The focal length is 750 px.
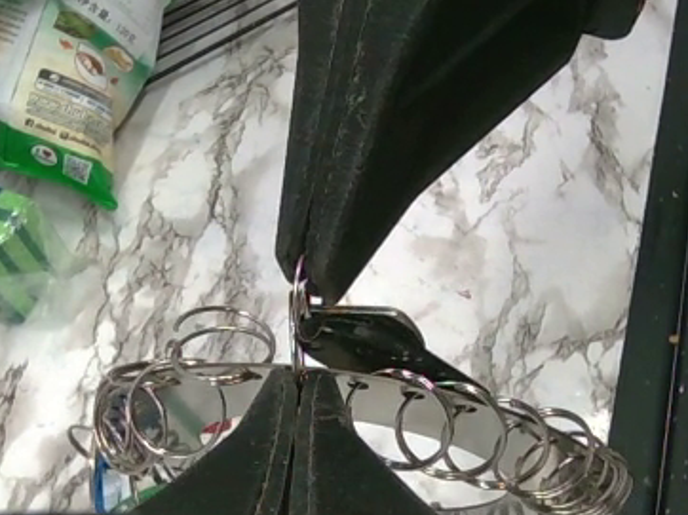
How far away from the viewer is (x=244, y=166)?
57.9cm

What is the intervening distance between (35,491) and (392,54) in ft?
1.38

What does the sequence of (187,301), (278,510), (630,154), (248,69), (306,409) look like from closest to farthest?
(278,510) → (306,409) → (187,301) → (630,154) → (248,69)

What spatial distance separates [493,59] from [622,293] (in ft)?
1.31

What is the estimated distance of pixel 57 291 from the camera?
20.19 inches

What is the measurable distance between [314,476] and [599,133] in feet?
1.82

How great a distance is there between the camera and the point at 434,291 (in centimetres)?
51.7

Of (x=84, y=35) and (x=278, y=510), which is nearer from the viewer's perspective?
(x=278, y=510)

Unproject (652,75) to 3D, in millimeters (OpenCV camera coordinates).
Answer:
(255, -150, 622)

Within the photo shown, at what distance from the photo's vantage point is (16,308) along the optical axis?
1.616 feet

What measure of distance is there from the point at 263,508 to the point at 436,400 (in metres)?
0.07

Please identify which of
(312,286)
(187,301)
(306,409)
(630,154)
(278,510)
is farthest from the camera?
(630,154)

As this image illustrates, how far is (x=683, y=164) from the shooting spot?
1.881ft

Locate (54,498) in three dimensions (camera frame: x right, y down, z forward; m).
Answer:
(-0.177, 0.148, 0.444)

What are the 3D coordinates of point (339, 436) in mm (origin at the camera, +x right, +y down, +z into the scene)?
(-1, 25, 105)

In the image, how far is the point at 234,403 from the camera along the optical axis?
15.9cm

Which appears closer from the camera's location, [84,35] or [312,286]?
[312,286]

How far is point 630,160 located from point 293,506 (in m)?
0.55

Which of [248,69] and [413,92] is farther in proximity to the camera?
[248,69]

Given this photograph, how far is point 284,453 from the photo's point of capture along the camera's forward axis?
9.9 cm

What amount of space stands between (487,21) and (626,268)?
426mm

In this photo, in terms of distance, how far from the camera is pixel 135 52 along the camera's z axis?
1.868 ft

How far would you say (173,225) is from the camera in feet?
1.81
